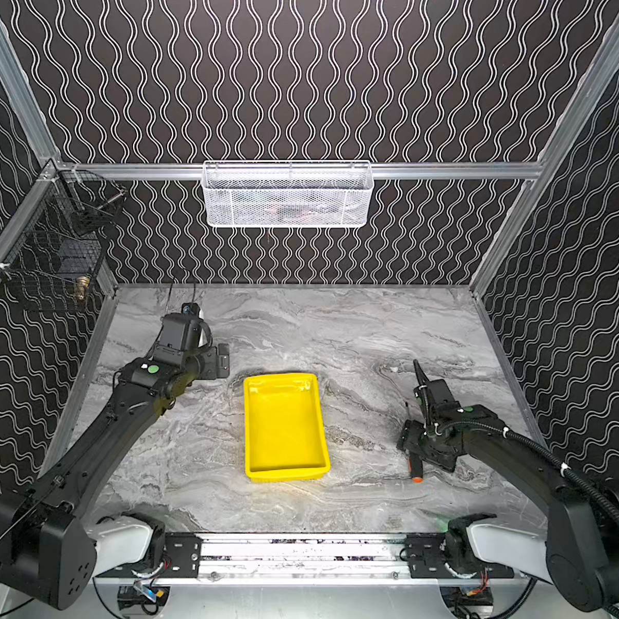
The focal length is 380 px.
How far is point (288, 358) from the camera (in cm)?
106.0
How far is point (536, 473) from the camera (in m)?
0.492
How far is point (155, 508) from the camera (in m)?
0.820
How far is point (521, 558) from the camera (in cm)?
54.1
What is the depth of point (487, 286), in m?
1.229
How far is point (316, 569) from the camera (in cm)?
74.7
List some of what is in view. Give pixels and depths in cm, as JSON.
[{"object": "aluminium corner frame post", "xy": [512, 229], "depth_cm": 106.7}, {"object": "aluminium linear base rail", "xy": [224, 559], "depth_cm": 76.9}]
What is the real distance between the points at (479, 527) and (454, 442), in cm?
14.3
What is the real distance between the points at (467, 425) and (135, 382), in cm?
51.6
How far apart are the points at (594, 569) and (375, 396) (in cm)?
58.8
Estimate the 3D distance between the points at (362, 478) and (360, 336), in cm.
40.4
